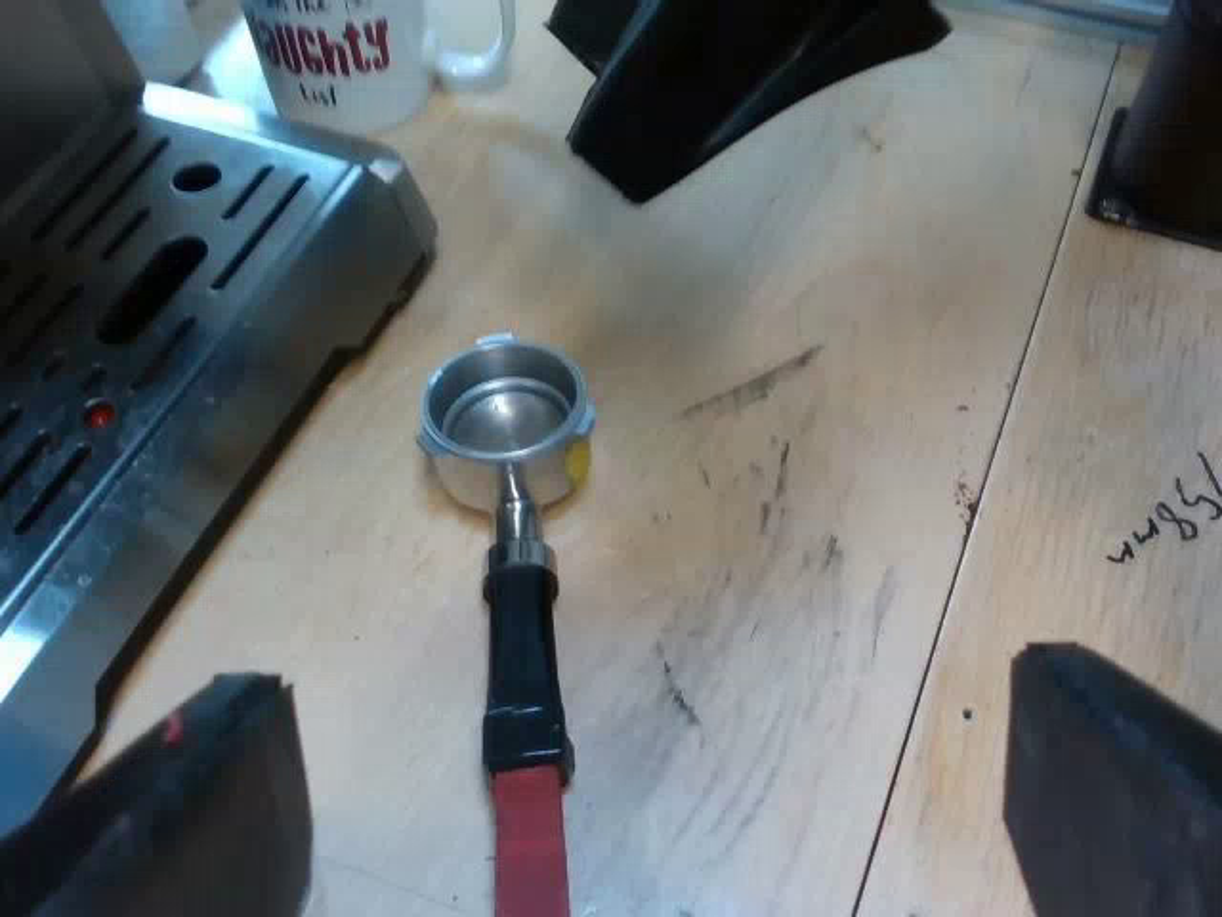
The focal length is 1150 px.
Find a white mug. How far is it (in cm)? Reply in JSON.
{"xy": [350, 65], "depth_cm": 52.1}
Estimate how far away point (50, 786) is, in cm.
35.5
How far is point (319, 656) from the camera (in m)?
0.396
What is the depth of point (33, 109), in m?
0.440
